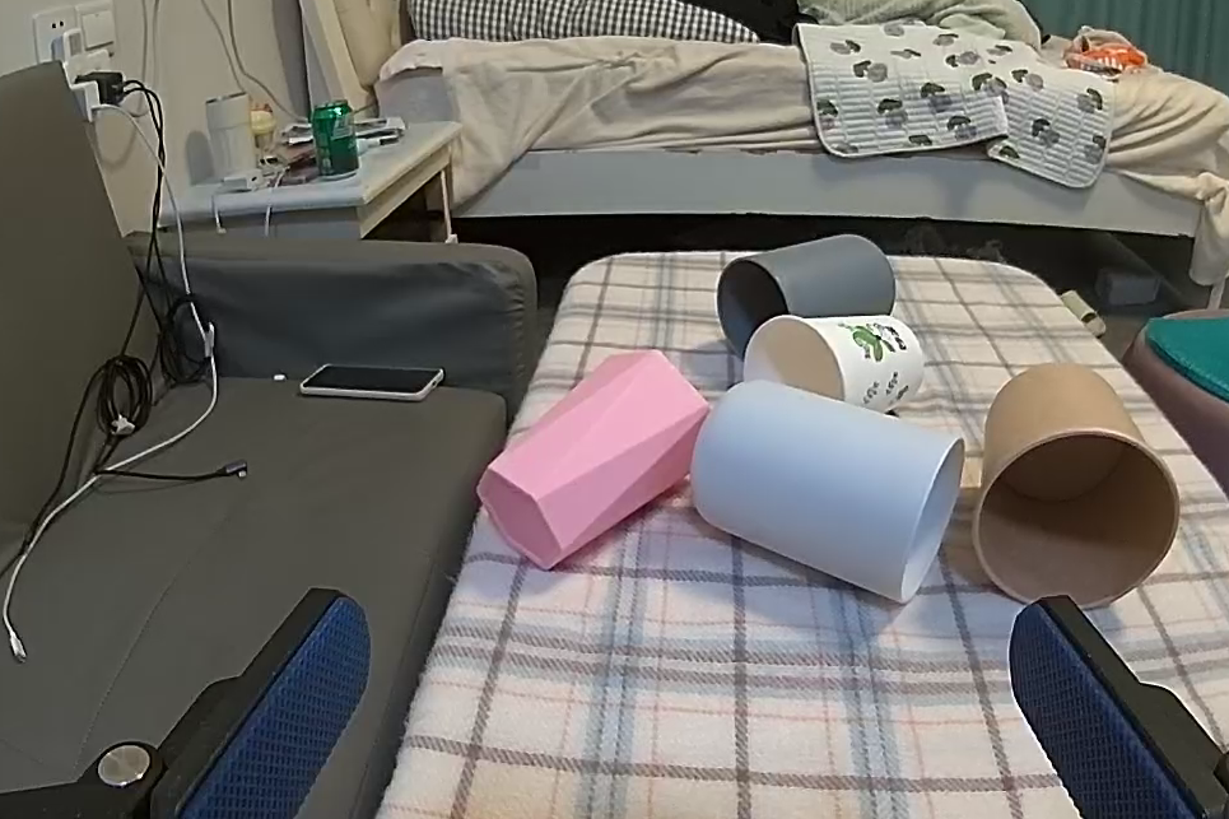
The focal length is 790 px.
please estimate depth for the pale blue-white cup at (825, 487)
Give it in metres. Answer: roughly 0.30 m
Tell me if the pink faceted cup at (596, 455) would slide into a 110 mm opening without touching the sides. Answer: yes
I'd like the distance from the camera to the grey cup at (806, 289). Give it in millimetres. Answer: roughly 455 mm
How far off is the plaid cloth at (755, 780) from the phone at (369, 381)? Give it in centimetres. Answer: roughly 75 cm
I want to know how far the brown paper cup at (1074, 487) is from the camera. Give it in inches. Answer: roughly 14 in
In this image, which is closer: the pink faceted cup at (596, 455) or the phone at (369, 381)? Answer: the pink faceted cup
